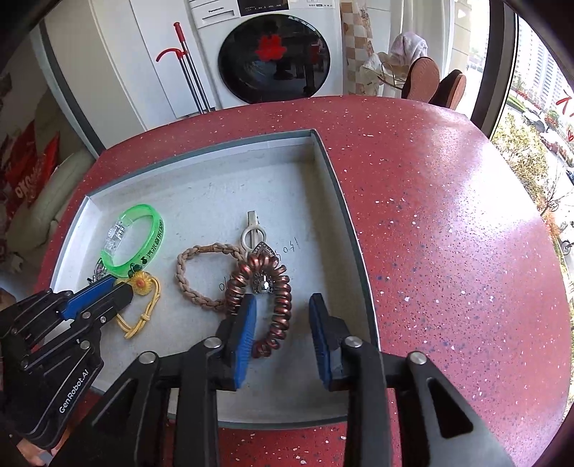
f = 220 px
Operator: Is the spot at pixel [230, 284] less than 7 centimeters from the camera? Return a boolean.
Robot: False
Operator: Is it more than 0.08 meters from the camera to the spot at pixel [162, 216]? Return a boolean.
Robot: True
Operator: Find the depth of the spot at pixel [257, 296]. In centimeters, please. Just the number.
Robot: 13.8
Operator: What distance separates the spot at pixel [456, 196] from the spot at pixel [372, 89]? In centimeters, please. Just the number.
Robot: 74.9
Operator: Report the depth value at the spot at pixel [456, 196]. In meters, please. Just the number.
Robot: 0.162
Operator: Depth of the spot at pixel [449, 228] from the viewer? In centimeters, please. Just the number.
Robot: 14.8
